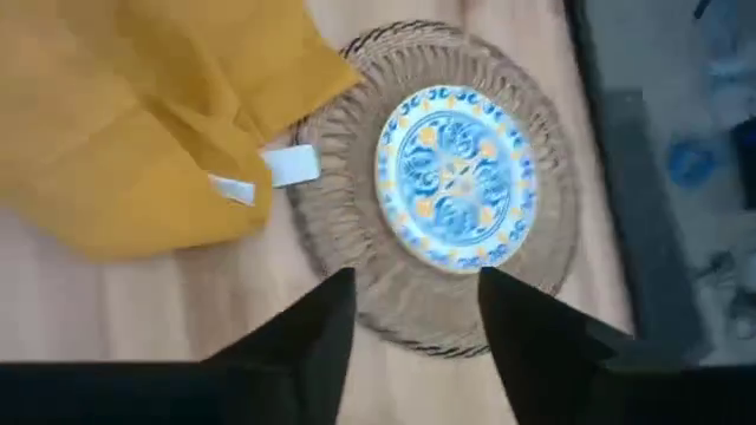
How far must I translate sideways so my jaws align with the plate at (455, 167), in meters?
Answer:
Right: 0.072 m.
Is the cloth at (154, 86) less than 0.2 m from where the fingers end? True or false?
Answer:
False.
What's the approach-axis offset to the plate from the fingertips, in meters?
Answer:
Around 0.327 m.
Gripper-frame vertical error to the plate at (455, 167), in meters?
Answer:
Down: 0.046 m.
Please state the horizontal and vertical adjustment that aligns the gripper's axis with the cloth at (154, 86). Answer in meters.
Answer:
Left: 0.209 m; up: 0.044 m.
